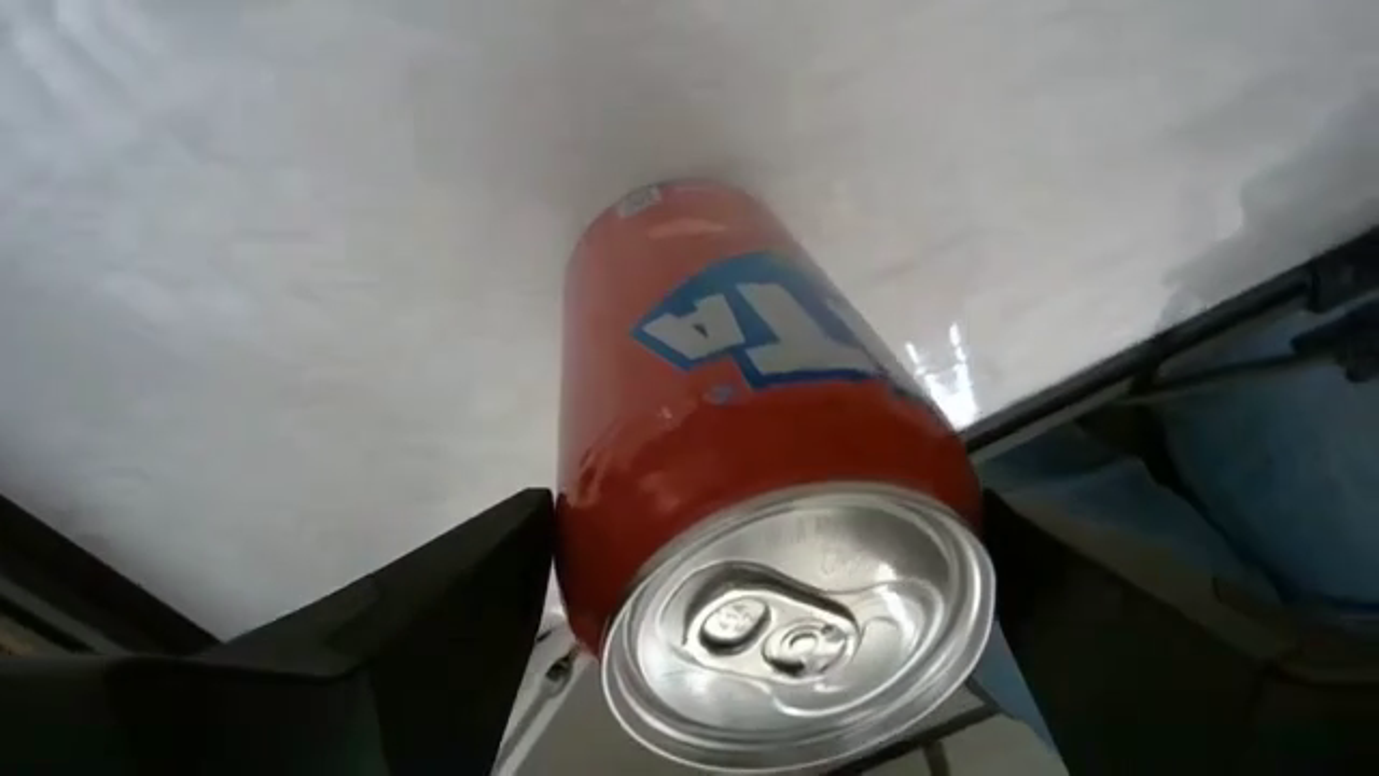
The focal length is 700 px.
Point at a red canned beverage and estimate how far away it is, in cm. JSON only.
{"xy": [772, 567], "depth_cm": 8.6}
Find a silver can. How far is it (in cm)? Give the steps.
Position in the image: (802, 626)
Edges: (605, 663), (991, 594)
Apparent span = √((991 − 605)² + (663 − 594)²) = 392 px
Physical span ≈ 5.2 cm
Depth = focal length × physical span ÷ apparent span = 700 × 5.2 ÷ 392 = 9.3 cm
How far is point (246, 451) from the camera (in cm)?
21.1
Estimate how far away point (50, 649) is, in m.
0.214
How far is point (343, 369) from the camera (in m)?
0.201
